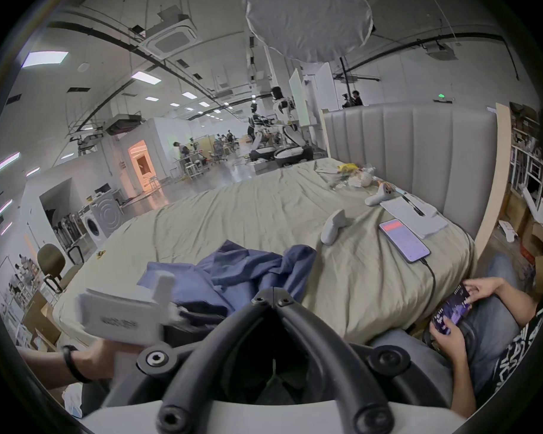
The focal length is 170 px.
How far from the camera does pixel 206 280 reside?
38.3 cm

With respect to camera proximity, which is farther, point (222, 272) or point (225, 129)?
point (225, 129)

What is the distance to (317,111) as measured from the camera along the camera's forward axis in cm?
324.6

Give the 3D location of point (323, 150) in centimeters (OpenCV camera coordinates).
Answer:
(123.2, -157.7, 368.1)

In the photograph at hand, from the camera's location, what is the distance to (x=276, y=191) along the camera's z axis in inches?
33.18

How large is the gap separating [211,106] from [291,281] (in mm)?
8208

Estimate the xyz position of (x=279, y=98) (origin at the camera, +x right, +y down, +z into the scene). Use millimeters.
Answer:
(126, -2099, 2508)

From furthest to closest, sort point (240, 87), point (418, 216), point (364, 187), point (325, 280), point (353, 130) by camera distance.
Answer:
point (240, 87)
point (353, 130)
point (364, 187)
point (418, 216)
point (325, 280)

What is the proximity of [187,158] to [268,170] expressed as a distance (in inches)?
151.61

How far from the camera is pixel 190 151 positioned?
5730 mm

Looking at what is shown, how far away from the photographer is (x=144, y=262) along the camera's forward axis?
537 millimetres

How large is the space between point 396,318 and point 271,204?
604 mm

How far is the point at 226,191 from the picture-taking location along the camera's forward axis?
1053mm

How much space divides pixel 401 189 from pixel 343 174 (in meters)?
0.32

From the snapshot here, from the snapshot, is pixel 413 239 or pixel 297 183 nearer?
pixel 413 239

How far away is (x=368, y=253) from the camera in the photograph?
358 millimetres

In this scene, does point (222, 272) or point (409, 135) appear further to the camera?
point (409, 135)

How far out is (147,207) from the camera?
388.0 cm

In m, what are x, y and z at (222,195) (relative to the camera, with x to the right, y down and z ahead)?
(-0.307, -0.135, 1.013)

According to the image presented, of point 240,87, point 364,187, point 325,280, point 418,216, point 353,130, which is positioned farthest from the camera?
point 240,87

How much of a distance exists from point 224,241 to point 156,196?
5.47 meters

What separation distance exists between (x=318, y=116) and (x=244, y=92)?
16.103 feet

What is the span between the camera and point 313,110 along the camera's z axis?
11.231 ft
